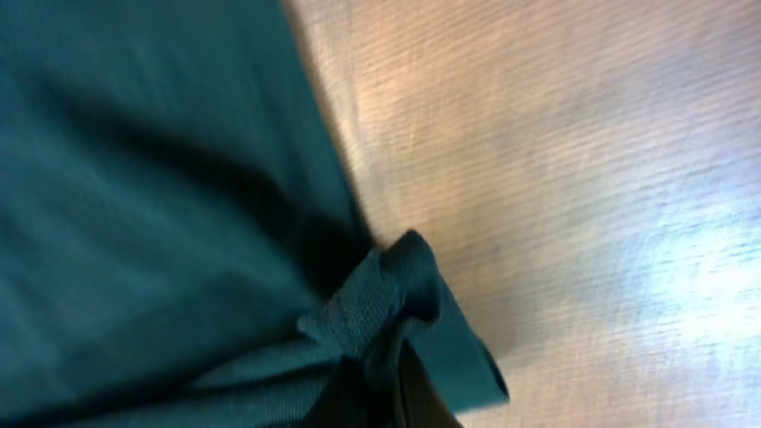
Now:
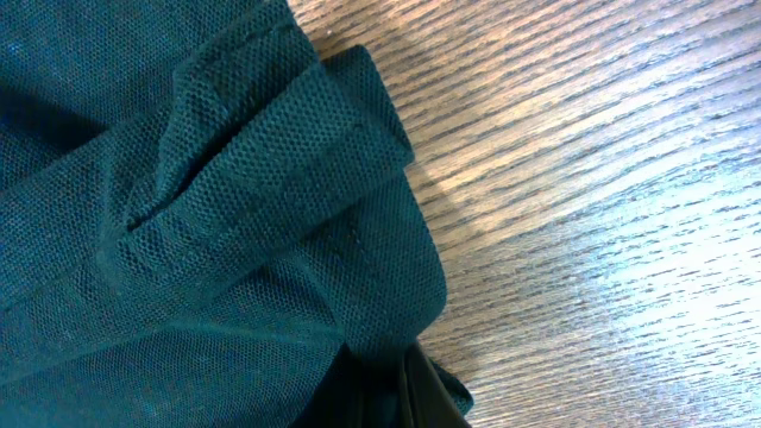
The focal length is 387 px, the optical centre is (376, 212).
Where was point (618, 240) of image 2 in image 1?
[596, 279]
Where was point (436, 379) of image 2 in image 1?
on the gripper
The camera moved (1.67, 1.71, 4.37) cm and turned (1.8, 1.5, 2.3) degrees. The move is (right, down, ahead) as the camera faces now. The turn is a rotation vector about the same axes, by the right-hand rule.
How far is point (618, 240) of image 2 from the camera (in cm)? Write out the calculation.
Same point in image 1: (596, 279)
Lens distortion: small
Without the rotation = (596, 279) rotated by (-1.8, -1.5, -2.3) degrees = (587, 282)
Parallax in y = 282 − 240 = 42 px
Pixels from centre = 282 − 212 = 70 px
Depth = (focal length × move down − pixels from centre × move ahead) / parallax = (387 × 1.71 − 70 × 4.37) / 42 = (661.77 − 305.9) / 42 = 355.87 / 42 = 8.5 cm
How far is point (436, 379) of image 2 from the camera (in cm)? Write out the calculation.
Same point in image 1: it moves with the camera, so can't triangulate
Estimated depth ≈ 6.9 cm
